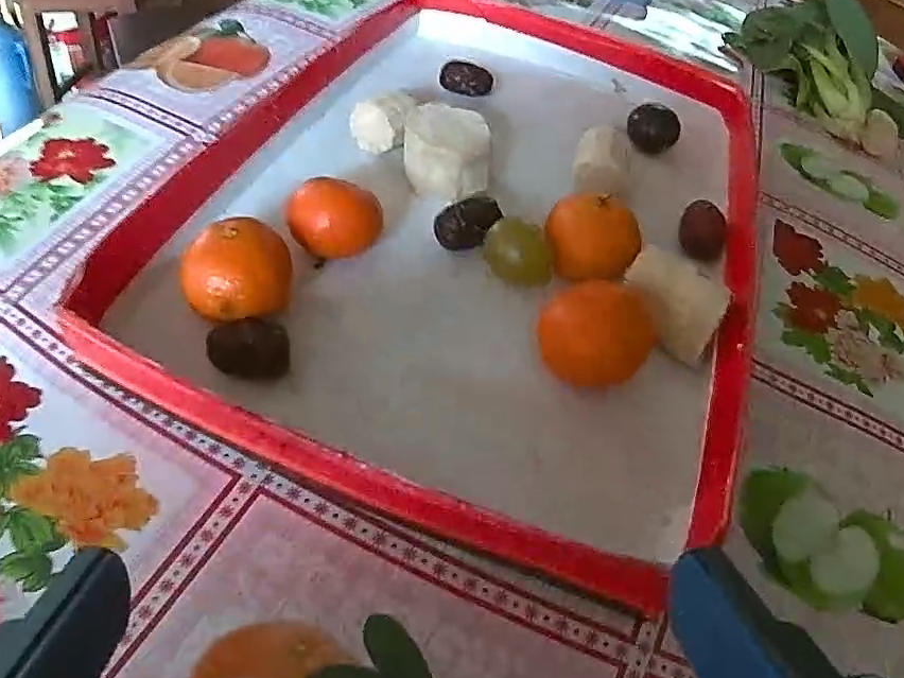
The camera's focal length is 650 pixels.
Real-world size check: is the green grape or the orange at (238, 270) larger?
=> The orange.
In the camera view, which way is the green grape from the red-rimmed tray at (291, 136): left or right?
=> Right.
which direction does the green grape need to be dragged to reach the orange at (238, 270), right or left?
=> Left.
